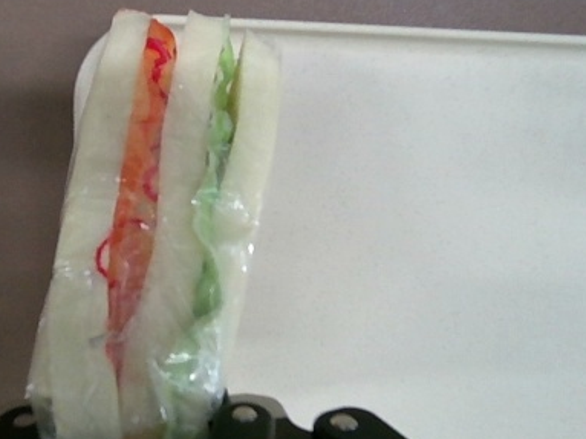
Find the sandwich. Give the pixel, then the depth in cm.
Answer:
[153, 259], 12.6 cm

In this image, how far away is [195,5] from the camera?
23.1 cm

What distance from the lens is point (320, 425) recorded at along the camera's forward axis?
0.390ft

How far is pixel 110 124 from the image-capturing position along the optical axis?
137 mm

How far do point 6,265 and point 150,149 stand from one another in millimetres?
154

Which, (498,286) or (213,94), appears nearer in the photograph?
(213,94)

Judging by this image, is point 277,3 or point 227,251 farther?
point 277,3

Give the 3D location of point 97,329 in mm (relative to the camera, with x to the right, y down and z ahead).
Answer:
(-39, 22, 116)

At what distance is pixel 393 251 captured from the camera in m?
0.269

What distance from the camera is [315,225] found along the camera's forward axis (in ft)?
0.857

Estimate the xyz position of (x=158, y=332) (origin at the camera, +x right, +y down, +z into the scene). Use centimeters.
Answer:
(-2.7, 2.3, 12.0)

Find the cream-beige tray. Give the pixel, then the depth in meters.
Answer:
(491, 259), 0.275 meters

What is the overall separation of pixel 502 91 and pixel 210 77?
149mm

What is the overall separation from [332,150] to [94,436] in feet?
0.552

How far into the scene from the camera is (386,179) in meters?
0.259

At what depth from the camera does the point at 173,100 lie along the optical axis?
5.72 inches

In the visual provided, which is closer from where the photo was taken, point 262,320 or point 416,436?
point 262,320

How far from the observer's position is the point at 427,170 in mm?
260
